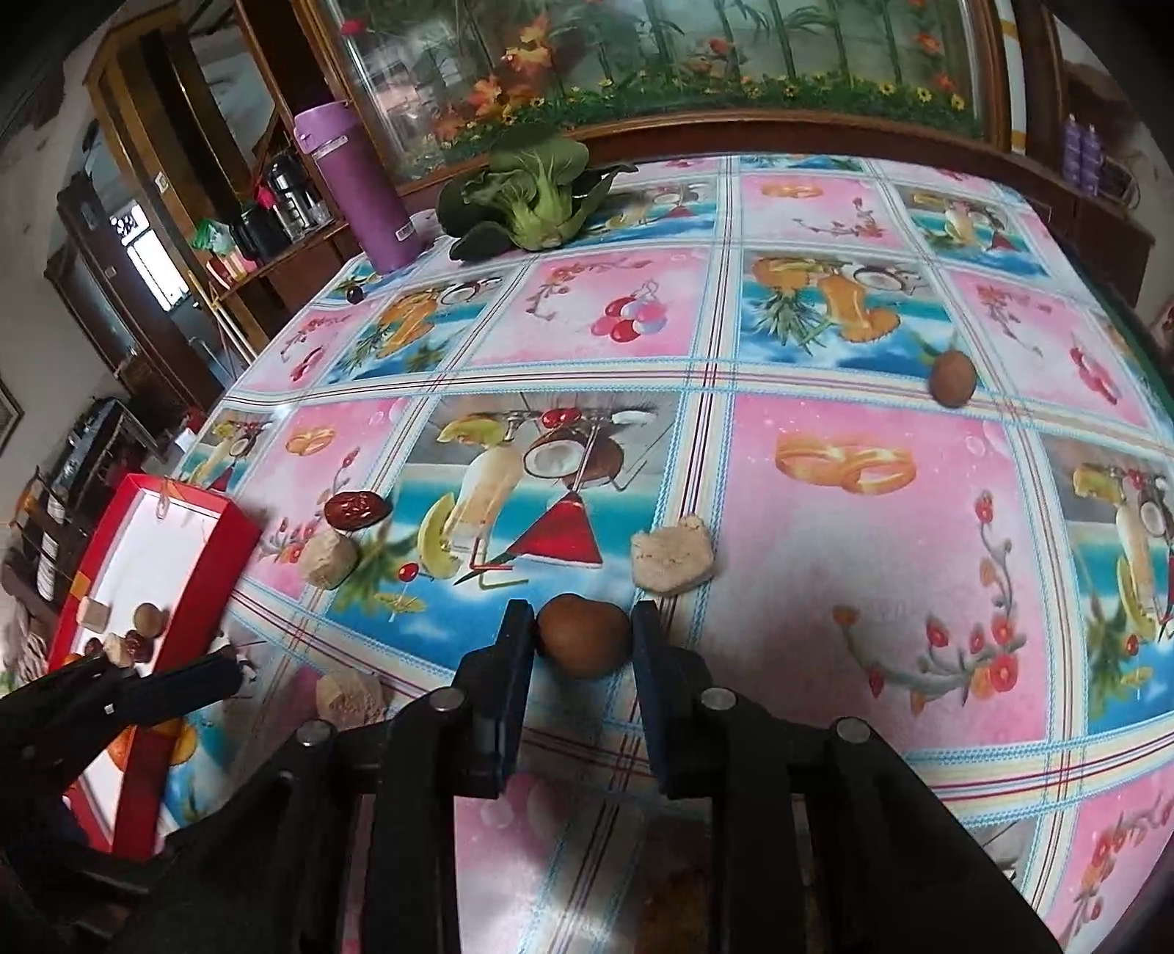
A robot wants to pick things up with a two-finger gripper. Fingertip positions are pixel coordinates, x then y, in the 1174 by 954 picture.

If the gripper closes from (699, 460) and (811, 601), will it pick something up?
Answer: No

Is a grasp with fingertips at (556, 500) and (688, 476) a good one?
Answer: No

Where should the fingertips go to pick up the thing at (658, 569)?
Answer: [[599, 578], [748, 546]]

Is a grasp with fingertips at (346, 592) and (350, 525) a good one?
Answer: No

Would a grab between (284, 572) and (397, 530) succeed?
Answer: Yes

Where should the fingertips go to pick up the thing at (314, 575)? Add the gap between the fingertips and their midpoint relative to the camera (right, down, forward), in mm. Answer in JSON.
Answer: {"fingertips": [[287, 577], [390, 546]], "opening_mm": 64, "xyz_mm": [-108, 29, 174]}

